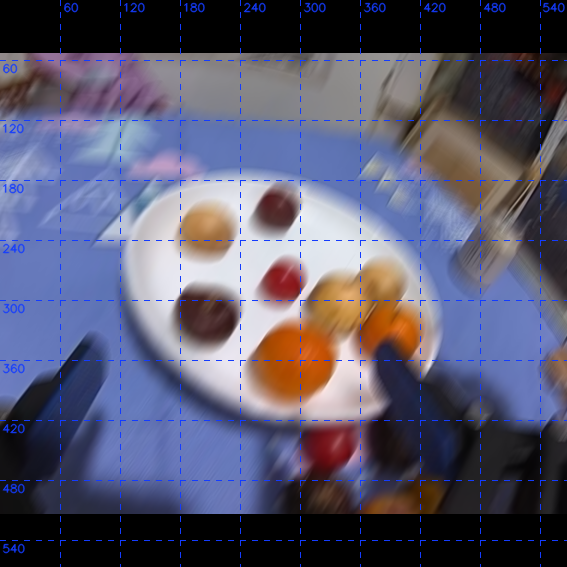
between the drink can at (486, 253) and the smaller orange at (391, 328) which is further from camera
drink can
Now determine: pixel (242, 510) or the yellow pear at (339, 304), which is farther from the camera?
yellow pear at (339, 304)
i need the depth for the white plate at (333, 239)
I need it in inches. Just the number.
13.7
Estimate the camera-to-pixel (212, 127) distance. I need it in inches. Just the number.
18.2
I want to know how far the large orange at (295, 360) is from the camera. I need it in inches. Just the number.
7.4
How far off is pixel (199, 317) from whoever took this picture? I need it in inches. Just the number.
8.2
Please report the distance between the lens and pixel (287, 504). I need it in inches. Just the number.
6.4
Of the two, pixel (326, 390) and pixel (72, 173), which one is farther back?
pixel (72, 173)
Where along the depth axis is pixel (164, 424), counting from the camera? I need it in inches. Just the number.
7.2
